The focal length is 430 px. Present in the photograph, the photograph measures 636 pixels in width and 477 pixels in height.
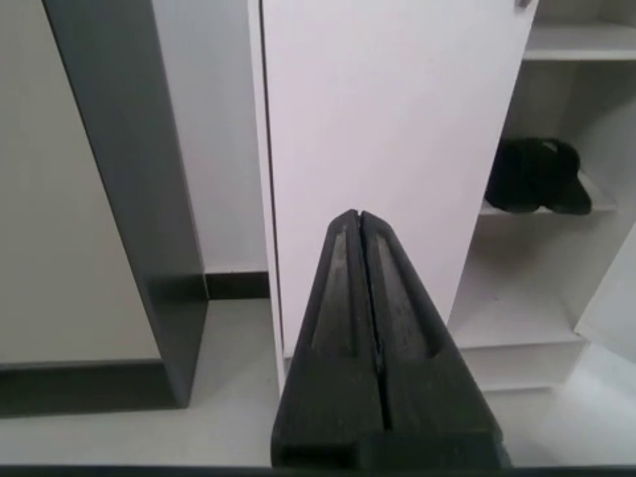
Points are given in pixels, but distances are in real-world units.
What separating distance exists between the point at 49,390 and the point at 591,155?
949 millimetres

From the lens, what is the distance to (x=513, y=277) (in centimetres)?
80.3

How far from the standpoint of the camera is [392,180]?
0.493 meters

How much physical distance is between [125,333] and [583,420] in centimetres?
77.6

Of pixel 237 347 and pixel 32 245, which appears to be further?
pixel 237 347

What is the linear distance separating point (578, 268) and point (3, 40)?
78.7 centimetres

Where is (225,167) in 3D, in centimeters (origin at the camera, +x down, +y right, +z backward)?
(-12.6, -16.5, -78.4)

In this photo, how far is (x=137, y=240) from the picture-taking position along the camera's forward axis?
1.779 feet

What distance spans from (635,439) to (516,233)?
16.10 inches

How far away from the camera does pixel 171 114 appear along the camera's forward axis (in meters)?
0.693

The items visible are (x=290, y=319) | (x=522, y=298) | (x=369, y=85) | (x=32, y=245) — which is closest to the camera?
(x=369, y=85)

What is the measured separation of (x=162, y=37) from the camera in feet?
2.120

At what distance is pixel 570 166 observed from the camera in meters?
0.654

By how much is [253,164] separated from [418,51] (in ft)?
1.394

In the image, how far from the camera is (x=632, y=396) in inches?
31.32

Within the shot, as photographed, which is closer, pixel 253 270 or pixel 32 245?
pixel 32 245

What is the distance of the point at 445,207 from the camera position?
52.1cm

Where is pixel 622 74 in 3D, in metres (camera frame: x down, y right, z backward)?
(-0.226, 0.420, -0.602)

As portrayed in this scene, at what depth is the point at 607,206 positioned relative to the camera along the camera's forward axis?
612 millimetres

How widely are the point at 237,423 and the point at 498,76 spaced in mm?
651

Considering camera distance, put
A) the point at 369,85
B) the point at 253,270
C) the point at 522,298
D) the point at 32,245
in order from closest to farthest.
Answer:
the point at 369,85, the point at 32,245, the point at 522,298, the point at 253,270

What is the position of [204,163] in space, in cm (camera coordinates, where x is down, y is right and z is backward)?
(-13.1, -20.1, -77.5)

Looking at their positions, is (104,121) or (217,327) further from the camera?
(217,327)
